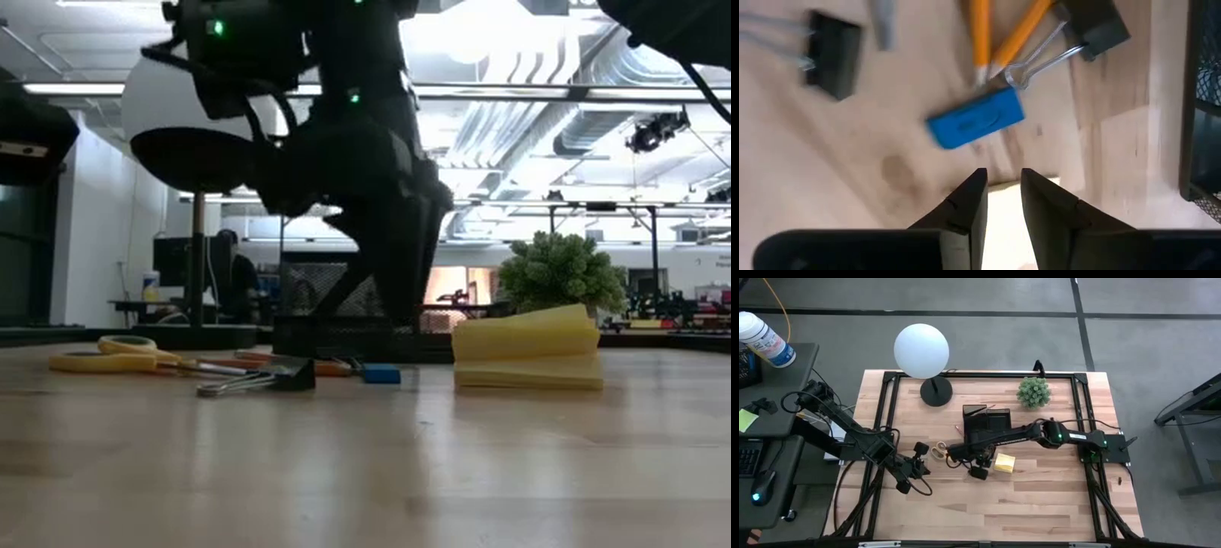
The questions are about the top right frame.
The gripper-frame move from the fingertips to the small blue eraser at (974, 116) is 16 mm left, 21 mm up and 24 mm forward.
